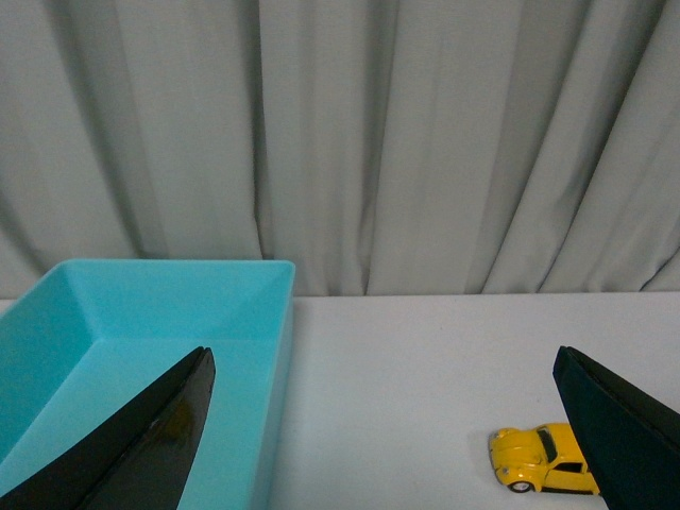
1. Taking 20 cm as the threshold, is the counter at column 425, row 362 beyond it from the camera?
yes
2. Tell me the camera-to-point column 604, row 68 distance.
38.5 cm
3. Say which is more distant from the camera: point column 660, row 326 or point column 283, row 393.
point column 660, row 326
